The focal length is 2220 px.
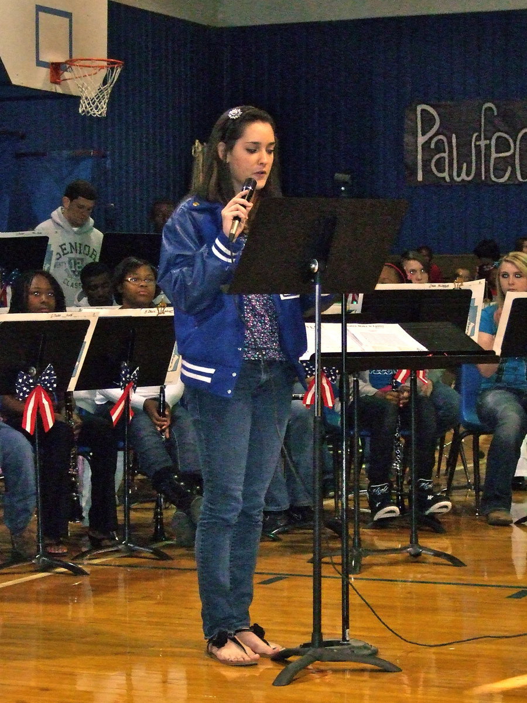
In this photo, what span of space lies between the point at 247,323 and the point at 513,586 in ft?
8.12

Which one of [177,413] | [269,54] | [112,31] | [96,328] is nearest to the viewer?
[96,328]

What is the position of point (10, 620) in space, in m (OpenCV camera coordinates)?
(-0.85, 0.91, 7.46)

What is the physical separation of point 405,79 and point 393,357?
1899 cm

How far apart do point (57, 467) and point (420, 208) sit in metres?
17.2

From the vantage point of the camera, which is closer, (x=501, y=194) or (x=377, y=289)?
(x=377, y=289)

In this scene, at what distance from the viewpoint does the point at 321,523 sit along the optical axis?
5.91 m

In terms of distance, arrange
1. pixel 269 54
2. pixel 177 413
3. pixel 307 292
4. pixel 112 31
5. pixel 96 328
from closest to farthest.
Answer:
pixel 307 292 < pixel 96 328 < pixel 177 413 < pixel 112 31 < pixel 269 54

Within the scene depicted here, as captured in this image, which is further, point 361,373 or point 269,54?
point 269,54

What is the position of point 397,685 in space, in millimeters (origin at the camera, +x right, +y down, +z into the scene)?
(359, 894, 5944)

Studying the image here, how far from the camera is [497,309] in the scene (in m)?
11.2

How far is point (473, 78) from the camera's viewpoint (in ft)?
84.0

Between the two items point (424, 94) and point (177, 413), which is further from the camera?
point (424, 94)

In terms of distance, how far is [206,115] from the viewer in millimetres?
26748

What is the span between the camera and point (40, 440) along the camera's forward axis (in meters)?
9.44

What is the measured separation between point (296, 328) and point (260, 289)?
63cm

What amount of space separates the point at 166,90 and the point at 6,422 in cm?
1561

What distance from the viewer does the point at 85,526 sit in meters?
10.9

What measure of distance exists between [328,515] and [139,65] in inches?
522

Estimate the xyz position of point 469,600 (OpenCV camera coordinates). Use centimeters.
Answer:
(73, 88, 784)

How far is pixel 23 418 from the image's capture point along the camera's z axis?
28.7 feet

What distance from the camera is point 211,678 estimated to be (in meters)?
6.11

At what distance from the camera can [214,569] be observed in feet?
20.2
